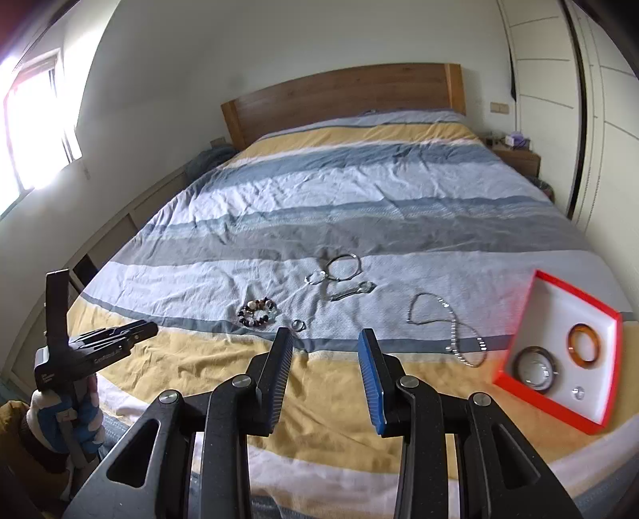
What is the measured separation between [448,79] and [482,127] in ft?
1.539

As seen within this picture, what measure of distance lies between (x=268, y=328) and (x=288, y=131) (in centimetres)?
145.2

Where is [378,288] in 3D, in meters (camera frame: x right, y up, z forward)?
(0.089, -0.027, 0.404)

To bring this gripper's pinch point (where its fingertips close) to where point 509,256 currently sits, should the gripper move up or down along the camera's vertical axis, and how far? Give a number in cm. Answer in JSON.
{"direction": "up", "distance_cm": 6.5}

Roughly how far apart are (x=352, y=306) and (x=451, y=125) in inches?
52.66

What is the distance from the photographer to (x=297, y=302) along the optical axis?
42.2cm

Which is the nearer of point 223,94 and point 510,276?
point 510,276

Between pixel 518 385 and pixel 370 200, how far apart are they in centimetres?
57.0

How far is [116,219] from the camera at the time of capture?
1221mm

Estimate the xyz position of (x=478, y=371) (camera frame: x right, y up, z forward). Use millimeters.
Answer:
(199, -129, 255)

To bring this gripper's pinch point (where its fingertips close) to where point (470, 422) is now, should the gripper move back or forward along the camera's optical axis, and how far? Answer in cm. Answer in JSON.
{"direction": "back", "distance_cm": 7.3}

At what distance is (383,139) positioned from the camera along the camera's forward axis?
1.174 m

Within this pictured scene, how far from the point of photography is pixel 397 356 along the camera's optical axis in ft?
1.000

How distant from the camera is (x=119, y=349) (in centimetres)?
16.7

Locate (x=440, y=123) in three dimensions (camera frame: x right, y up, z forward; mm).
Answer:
(675, 868, 1134)

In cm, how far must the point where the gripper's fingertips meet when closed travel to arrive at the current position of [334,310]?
26.3

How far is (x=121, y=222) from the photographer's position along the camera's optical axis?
1264 millimetres

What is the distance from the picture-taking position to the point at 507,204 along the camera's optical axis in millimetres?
518

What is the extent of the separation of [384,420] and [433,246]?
436mm

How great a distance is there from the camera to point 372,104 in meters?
1.423

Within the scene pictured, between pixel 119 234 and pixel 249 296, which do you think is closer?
pixel 249 296

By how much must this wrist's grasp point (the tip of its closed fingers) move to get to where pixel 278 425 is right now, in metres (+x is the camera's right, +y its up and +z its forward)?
(-0.058, -0.154, 0.131)

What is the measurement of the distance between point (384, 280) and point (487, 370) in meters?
0.226

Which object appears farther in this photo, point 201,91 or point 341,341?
point 201,91

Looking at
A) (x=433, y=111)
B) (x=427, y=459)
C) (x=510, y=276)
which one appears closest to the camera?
(x=427, y=459)

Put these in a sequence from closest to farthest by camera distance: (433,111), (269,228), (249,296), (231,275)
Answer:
1. (249,296)
2. (231,275)
3. (269,228)
4. (433,111)

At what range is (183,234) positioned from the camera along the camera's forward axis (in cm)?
77.8
